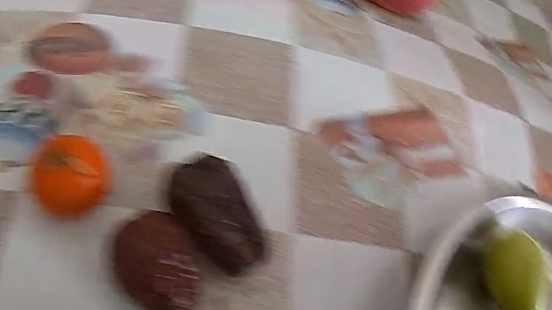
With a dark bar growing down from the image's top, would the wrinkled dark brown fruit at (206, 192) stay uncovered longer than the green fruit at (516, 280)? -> no
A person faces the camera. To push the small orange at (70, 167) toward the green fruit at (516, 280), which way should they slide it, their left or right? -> left
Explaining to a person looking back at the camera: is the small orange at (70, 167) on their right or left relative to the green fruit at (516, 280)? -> right
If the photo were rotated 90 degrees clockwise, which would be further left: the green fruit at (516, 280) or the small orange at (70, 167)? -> the green fruit
